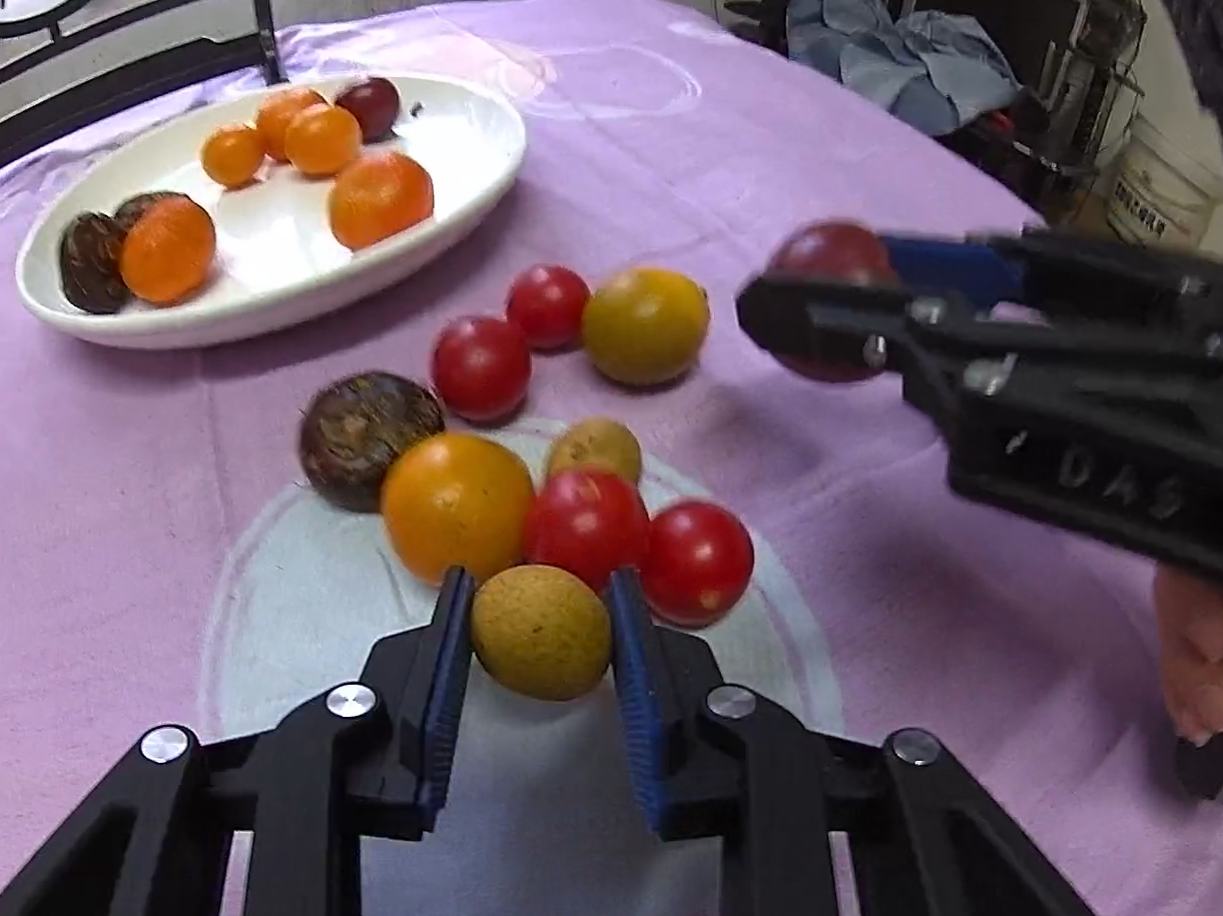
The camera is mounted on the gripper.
Someone says the tomato at (483, 356) is nearer to the camera than the small yellow fruit at (544, 636). Are they right? No.
Is it true or false that the dark brown wrinkled fruit at (360, 423) lies on the side of the small yellow fruit at (544, 636) opposite the right? True.
Scanning upward from the bottom edge of the image, which of the small yellow fruit at (544, 636) or the tomato at (483, 356) do you hit first? The small yellow fruit.
